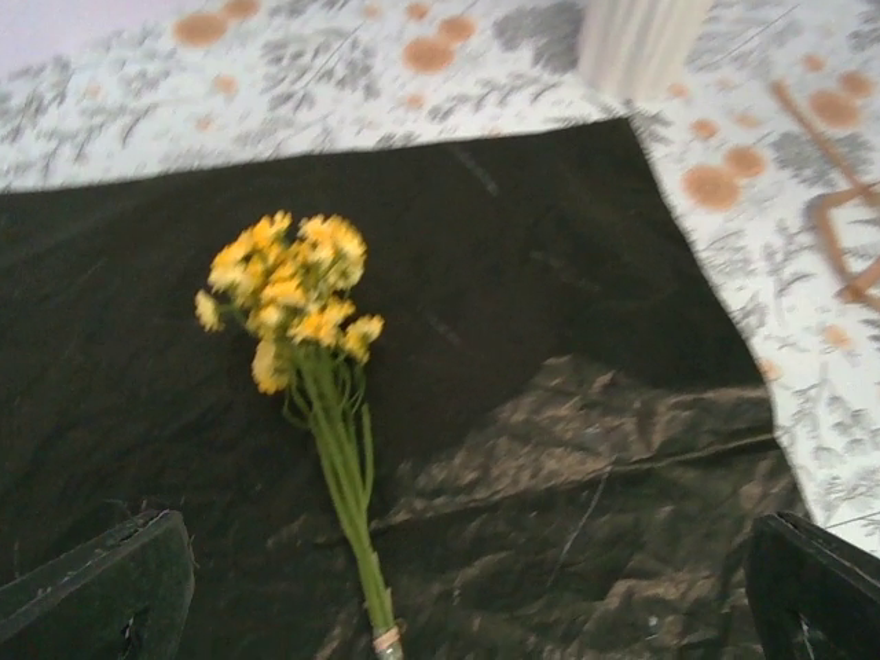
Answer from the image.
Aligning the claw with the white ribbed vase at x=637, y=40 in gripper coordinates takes 0.12 metres right and 0.08 metres up.
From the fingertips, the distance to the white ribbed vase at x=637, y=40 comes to 0.41 metres.
